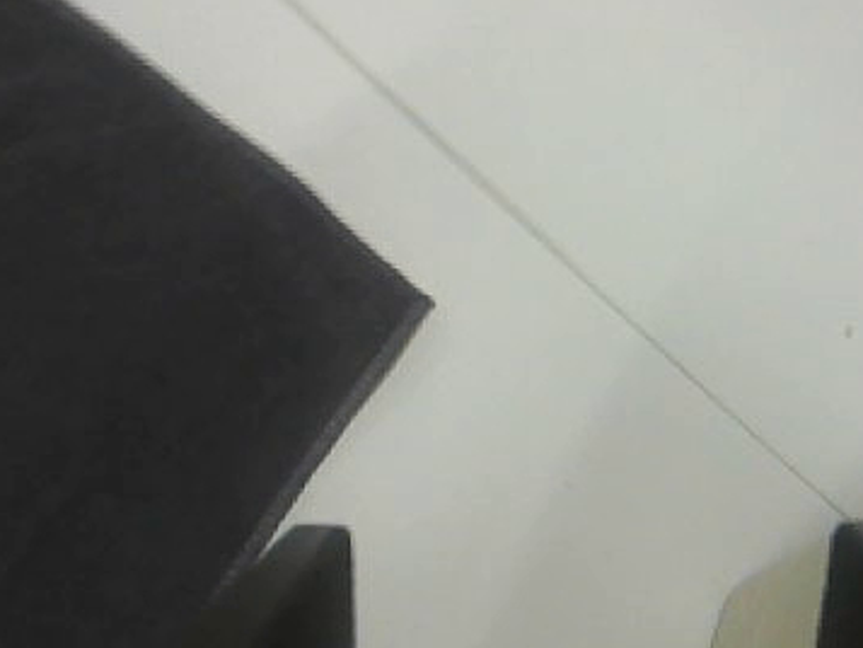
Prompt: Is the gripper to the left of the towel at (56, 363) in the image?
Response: No

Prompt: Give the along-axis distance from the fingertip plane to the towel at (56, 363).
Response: It's 0.238 meters.

